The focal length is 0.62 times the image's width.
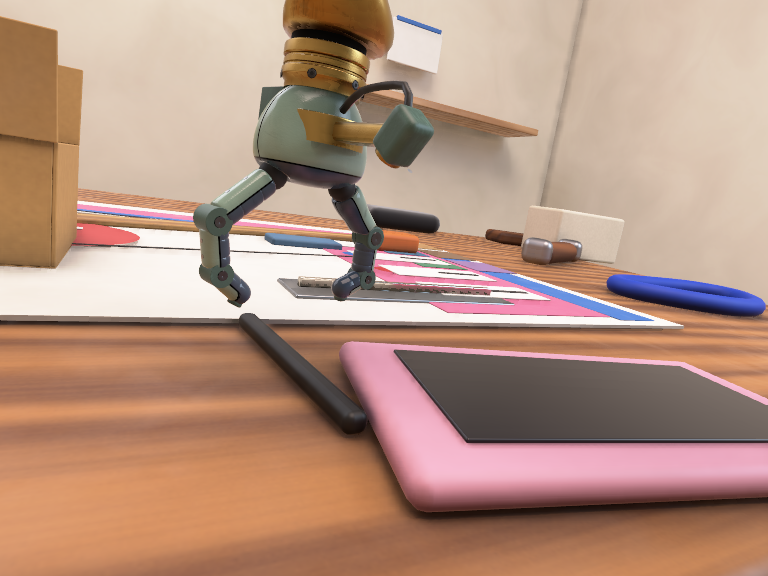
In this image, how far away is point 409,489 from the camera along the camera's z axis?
0.480 ft

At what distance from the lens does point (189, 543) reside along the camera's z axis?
0.402 feet

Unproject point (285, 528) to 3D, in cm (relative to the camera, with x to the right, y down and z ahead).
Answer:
(-2.7, 6.6, 13.3)

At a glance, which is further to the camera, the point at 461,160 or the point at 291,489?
the point at 461,160

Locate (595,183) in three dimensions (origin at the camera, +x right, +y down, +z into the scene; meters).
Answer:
(1.045, -0.516, 2.397)

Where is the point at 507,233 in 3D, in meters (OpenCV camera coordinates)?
(0.360, -0.159, 1.414)

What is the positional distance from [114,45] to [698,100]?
223.8 centimetres

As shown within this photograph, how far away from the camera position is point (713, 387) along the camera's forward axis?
26.9 centimetres

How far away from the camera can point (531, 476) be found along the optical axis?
0.155 meters

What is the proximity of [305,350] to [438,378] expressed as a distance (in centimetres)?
8.9

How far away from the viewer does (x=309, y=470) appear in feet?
0.529

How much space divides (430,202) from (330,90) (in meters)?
2.240

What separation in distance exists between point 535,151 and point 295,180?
8.670 feet

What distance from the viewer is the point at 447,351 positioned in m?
0.266

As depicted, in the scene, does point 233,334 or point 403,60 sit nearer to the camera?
point 233,334

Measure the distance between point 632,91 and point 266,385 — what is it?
2535 millimetres

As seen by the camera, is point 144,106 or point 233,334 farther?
point 144,106

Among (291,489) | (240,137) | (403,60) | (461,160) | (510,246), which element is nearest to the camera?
(291,489)

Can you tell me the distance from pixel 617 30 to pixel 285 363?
271.3 cm

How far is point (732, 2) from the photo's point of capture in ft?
6.158

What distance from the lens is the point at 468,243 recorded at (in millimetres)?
1239

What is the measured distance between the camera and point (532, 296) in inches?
20.66

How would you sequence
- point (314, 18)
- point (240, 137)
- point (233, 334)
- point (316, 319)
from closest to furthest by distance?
point (314, 18), point (233, 334), point (316, 319), point (240, 137)
